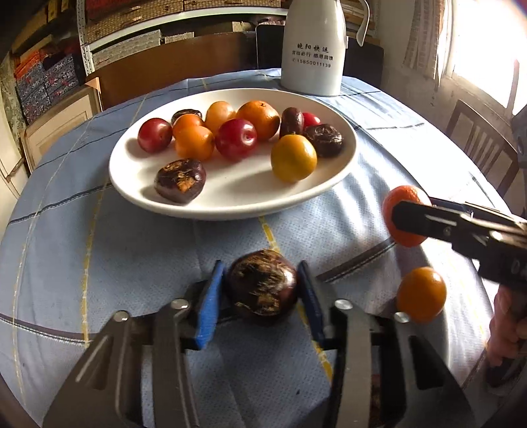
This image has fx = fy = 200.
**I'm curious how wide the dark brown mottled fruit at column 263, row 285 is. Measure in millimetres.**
38 mm

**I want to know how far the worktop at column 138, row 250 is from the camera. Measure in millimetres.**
Estimated at 135 mm.

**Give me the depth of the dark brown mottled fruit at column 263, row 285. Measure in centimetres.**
9.4 cm from the camera.

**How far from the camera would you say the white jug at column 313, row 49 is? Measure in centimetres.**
I'd say 28.2 cm.

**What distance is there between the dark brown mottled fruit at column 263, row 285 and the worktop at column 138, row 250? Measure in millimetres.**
Best guess: 104 mm.

